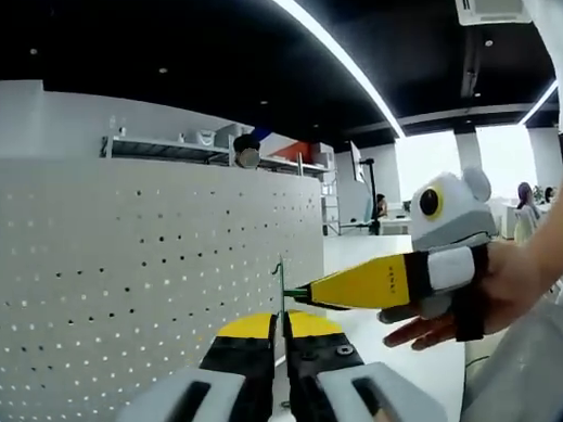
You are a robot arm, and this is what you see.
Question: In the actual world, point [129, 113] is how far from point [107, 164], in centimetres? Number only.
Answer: 286.7

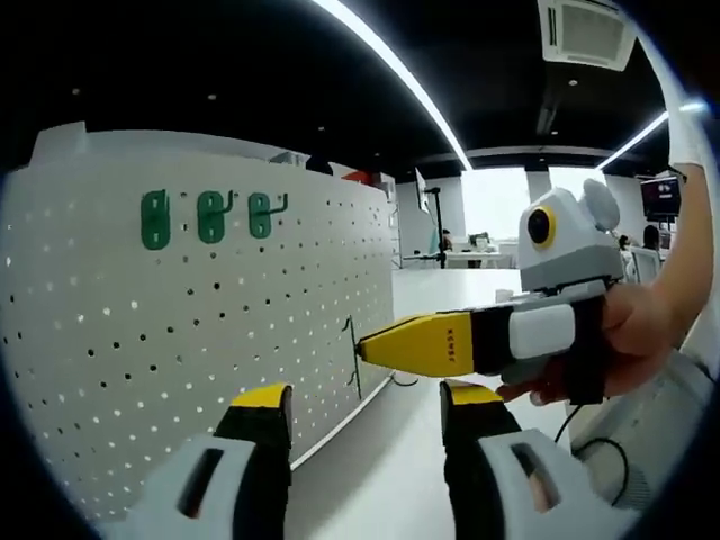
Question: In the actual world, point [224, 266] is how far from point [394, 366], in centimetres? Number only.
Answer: 16.4

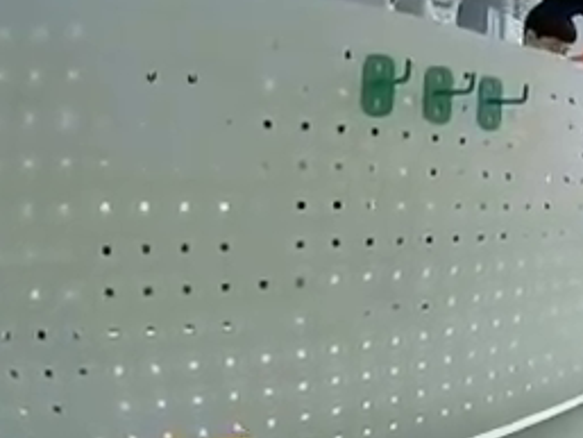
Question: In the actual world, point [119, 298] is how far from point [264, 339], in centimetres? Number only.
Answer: 10.2

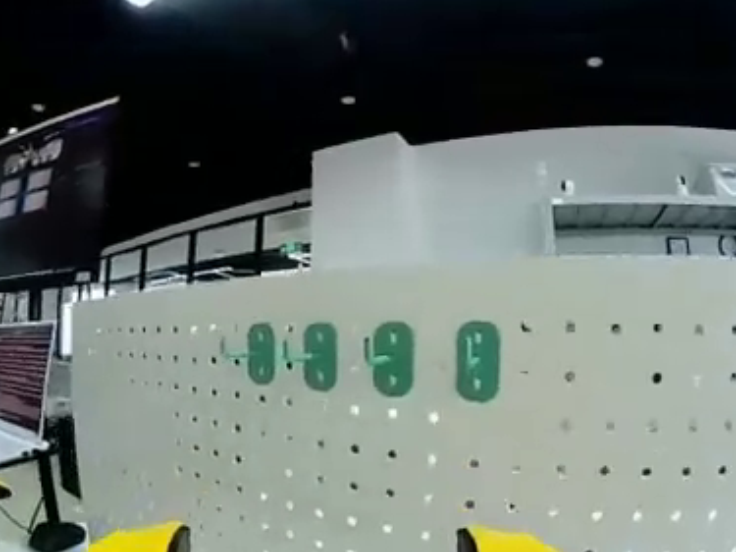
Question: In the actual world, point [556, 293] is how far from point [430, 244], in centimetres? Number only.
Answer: 268.2

